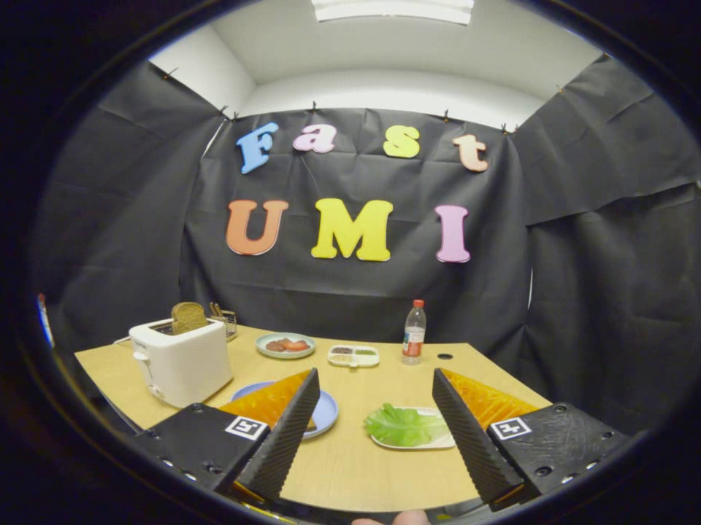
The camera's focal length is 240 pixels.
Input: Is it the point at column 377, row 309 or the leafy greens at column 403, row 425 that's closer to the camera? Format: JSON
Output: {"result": "leafy greens at column 403, row 425"}
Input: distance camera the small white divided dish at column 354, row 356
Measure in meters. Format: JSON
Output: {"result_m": 0.681}
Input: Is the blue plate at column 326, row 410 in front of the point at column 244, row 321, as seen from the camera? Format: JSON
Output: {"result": true}
